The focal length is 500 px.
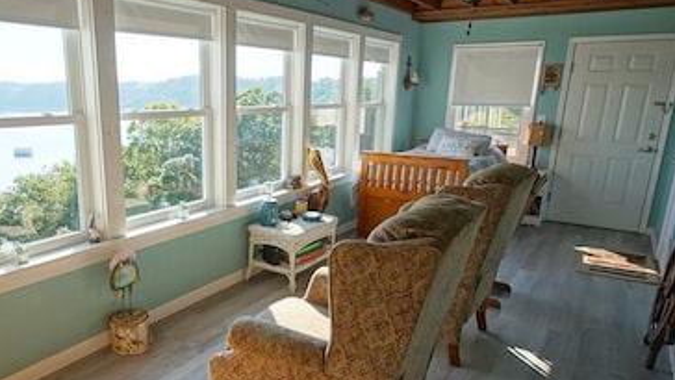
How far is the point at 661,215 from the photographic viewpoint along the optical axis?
17.6 feet

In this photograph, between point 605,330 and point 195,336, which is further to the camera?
point 605,330

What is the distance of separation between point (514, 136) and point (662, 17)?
5.70 feet

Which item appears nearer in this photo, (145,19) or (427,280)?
(427,280)

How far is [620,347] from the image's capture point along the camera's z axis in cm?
325

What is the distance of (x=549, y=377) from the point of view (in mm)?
2847

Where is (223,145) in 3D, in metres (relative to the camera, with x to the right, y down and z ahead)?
(-0.81, -0.31, 3.46)

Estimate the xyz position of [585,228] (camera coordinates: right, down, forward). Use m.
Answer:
(2.68, 0.45, 6.06)

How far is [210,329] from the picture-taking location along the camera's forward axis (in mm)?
3008

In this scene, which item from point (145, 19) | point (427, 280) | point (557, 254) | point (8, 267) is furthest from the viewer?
point (557, 254)

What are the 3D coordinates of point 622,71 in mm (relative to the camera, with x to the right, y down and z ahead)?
(2911, -1225, 5891)

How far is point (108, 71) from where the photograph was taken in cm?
250

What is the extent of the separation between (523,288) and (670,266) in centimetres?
108

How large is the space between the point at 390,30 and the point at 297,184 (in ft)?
7.82

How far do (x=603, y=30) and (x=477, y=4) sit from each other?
1.31m

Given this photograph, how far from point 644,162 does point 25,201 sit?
235 inches

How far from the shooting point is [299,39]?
4208 mm

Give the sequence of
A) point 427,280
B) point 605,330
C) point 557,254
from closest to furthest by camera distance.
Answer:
point 427,280, point 605,330, point 557,254

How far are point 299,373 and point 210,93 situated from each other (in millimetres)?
2210

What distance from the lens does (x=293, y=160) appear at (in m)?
4.41

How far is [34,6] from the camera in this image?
2181mm

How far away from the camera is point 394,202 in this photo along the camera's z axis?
5083 millimetres

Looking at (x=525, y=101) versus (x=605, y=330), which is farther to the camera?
(x=525, y=101)
